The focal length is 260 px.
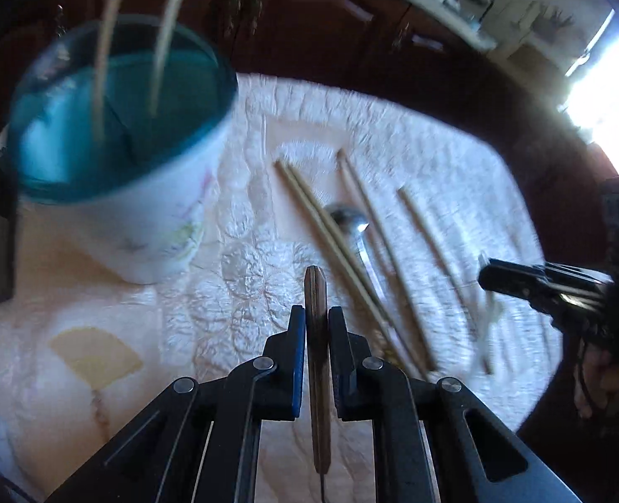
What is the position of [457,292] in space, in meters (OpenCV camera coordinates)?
(0.159, 0.044, 0.243)

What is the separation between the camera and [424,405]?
0.206 ft

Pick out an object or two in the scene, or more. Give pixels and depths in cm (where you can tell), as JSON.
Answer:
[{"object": "metal spoon", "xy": [352, 227], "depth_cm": 23.5}, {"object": "brown wooden-handled utensil", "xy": [318, 382], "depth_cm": 10.4}, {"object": "bright window", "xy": [611, 98]}]

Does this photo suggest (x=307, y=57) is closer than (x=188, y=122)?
No

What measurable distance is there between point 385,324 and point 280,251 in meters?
0.104

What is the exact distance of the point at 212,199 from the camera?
202 millimetres

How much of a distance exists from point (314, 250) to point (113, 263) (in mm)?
150

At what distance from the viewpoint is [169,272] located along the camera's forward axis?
151mm

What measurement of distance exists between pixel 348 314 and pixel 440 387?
0.129 m

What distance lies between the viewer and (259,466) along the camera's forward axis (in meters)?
0.119

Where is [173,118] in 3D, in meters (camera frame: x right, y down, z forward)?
(-0.074, -0.072, 0.112)

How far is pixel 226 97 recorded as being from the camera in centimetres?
10.0

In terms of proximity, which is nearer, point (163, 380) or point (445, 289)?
point (163, 380)

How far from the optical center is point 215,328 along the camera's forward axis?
157 mm

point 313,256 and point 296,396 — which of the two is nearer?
point 296,396

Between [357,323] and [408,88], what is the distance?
0.808 meters

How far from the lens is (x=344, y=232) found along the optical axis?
0.229m

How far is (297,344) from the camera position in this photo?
0.301 feet
